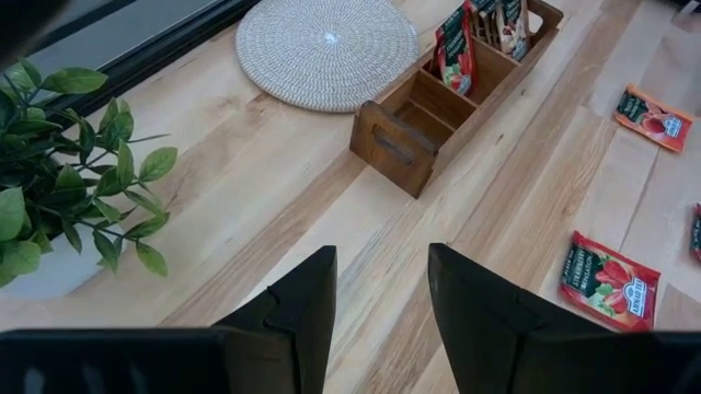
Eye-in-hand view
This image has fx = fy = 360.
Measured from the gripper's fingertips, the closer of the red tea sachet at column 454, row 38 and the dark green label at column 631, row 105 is the red tea sachet.
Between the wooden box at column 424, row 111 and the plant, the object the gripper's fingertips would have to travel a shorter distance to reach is the plant.
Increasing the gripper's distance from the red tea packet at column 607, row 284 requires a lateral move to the left.
